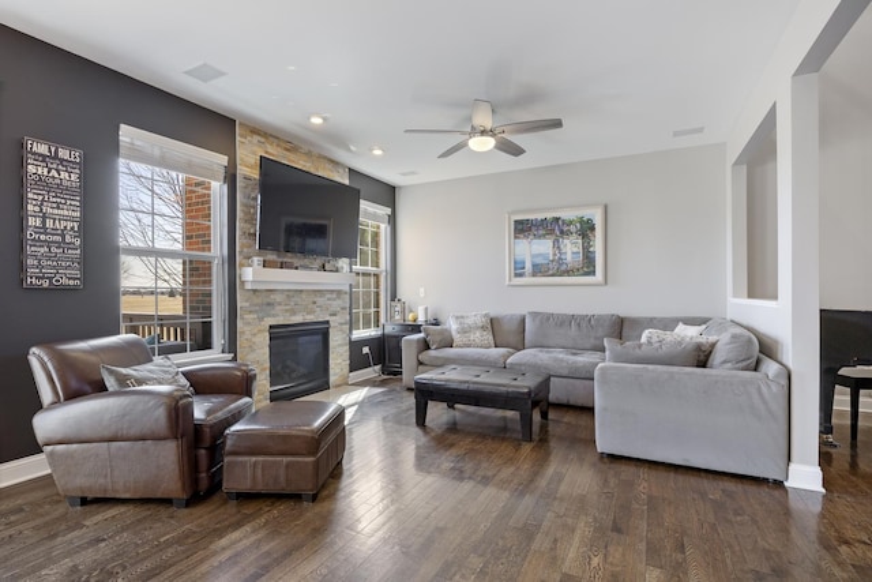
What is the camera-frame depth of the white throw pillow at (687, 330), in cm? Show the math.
Edges: (674, 329), (704, 331)
Physical span across the line of sight ≈ 29.0 cm
Span in pixels = √((704 − 674)² + (331 − 329)²) = 30 px
Focal length ≈ 440 px
Distance = focal length × physical span ÷ span in pixels = 440 × 29.0 ÷ 30 = 425.3 cm
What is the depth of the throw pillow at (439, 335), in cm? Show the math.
Edges: (424, 337), (452, 337)
Physical span across the line of sight ≈ 33.6 cm
Span in pixels = 452 − 424 = 28 px
Distance = focal length × physical span ÷ span in pixels = 440 × 33.6 ÷ 28 = 528.0 cm
